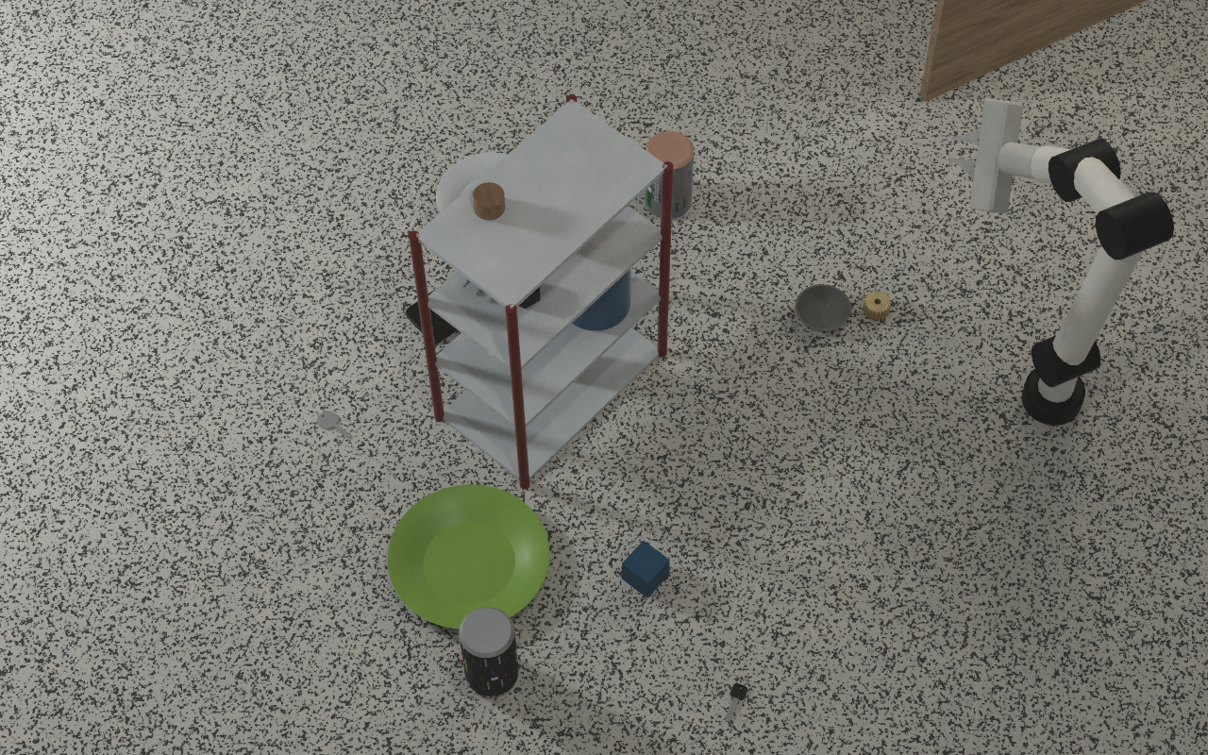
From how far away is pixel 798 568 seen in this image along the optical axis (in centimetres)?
269.1

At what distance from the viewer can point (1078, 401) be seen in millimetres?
2778

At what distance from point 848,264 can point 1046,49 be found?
0.498 m

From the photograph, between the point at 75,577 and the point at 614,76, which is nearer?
the point at 75,577

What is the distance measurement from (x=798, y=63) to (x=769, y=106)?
0.303 feet

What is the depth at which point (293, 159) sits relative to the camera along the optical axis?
3.042m

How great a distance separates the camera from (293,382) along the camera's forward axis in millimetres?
2843

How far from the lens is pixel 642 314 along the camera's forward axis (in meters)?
2.728

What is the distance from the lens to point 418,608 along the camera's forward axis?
8.670ft

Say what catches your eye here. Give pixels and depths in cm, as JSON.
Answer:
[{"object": "block", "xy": [645, 569], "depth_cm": 264.4}]

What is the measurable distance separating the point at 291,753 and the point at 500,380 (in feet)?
1.721

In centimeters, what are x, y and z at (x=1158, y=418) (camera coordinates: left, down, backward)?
(-73.1, 5.4, -280.5)

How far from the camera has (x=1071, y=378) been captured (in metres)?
2.718

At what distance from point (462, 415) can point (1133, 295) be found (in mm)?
931

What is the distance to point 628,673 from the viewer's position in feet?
8.584

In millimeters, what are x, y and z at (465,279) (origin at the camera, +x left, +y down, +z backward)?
(169, -119, -2594)

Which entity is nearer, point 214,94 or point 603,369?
point 603,369
